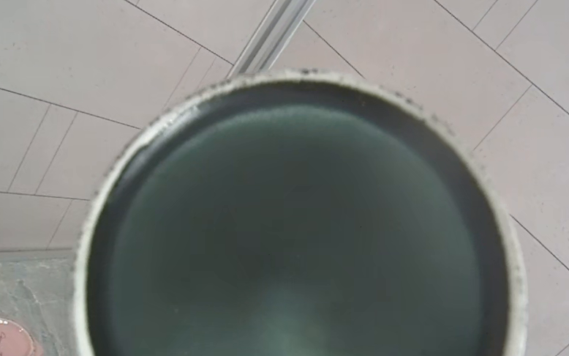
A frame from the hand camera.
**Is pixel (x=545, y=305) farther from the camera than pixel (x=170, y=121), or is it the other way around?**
pixel (x=545, y=305)

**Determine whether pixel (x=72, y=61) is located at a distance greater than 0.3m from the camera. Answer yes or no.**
yes

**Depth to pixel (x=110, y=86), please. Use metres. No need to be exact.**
roughly 0.61m

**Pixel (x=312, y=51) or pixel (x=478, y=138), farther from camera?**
pixel (x=312, y=51)

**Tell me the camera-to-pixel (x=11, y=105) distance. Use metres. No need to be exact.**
roughly 0.53m

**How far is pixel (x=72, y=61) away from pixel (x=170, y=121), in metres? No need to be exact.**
roughly 0.52m

